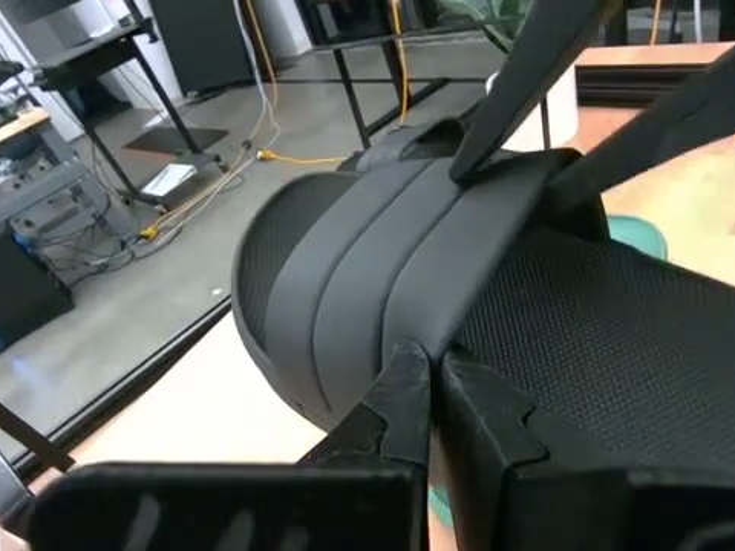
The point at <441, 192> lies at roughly 13.4 centimetres from the camera.
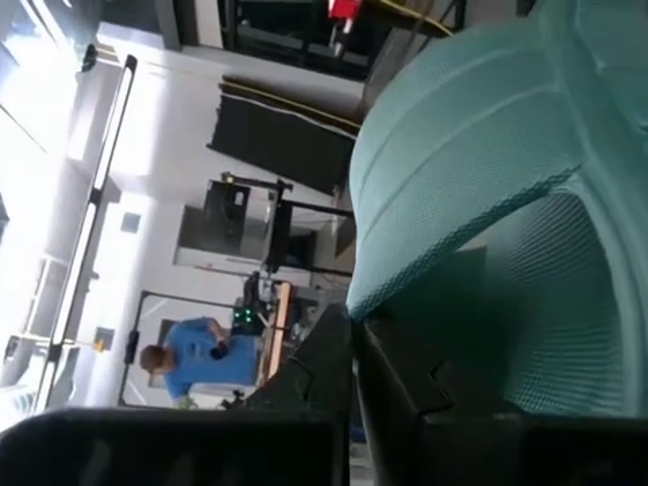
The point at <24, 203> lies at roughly 341.8 centimetres from the camera.
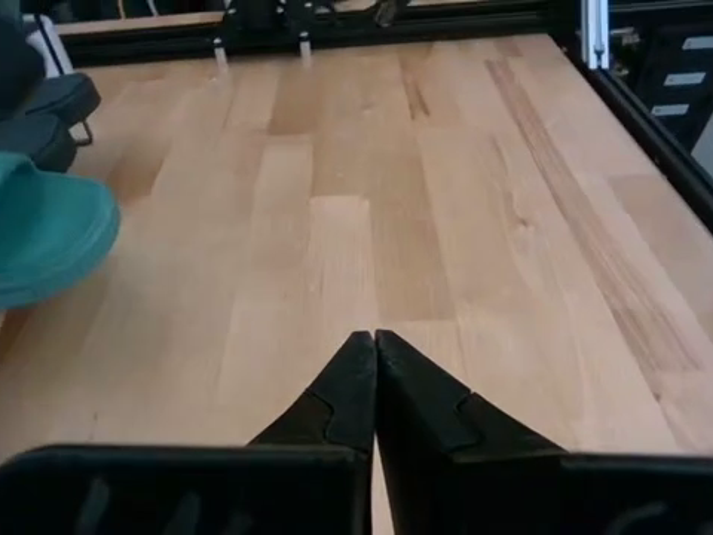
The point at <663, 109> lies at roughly 69.0 centimetres from the camera.
